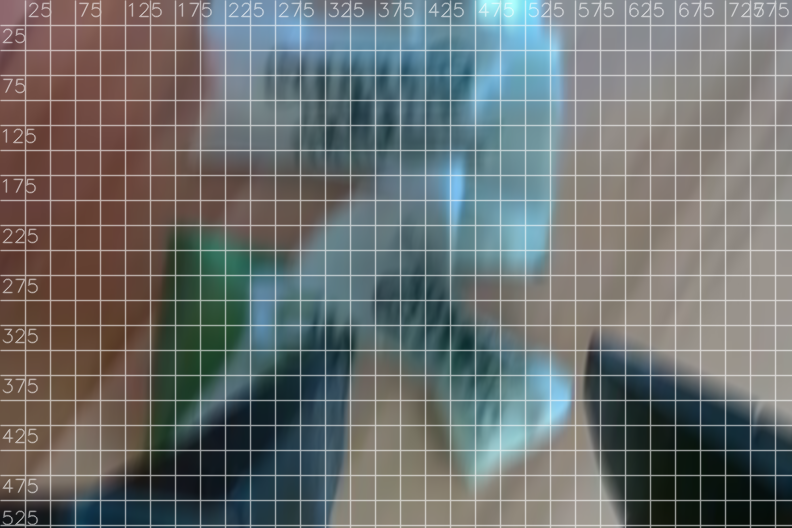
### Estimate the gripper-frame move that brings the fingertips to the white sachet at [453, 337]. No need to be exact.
Left 4 mm, up 4 mm and forward 2 mm.

